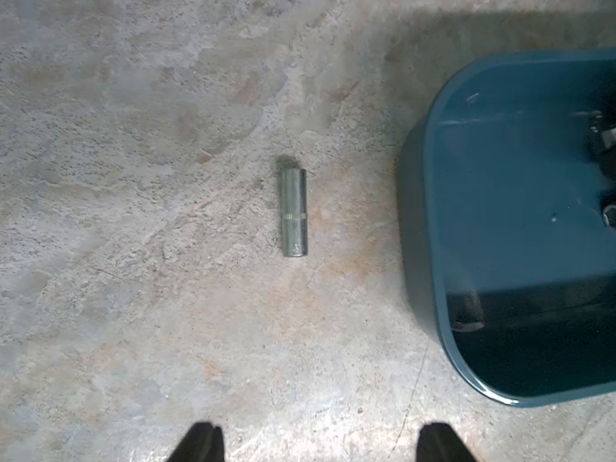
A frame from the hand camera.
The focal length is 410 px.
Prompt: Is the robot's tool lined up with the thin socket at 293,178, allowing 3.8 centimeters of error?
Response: Yes

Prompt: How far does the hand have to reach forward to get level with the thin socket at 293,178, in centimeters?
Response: About 15.7 centimeters

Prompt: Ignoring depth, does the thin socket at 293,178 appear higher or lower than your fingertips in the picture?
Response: Higher

